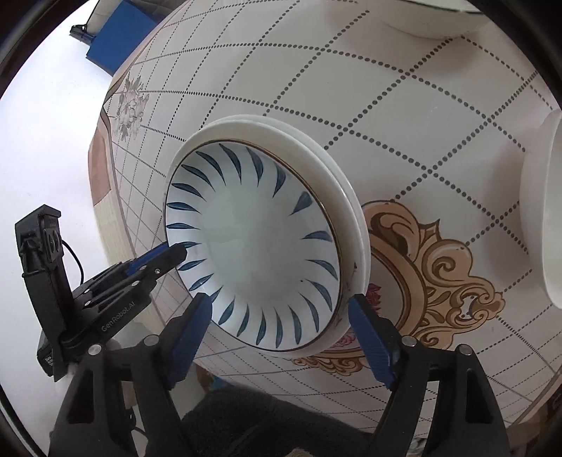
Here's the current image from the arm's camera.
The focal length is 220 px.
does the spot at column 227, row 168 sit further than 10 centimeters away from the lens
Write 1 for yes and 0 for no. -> 1
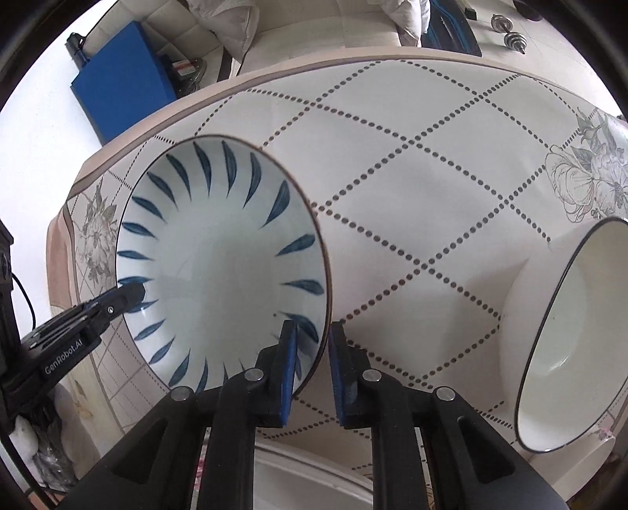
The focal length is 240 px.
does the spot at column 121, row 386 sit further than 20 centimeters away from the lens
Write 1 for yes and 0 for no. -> 1
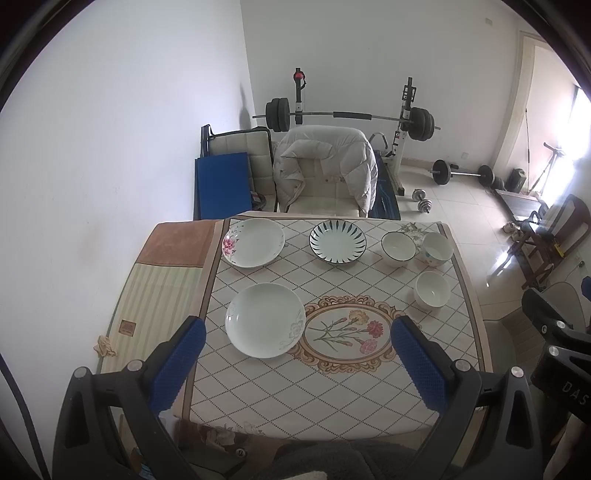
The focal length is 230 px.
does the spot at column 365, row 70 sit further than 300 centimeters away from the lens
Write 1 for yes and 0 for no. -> 0
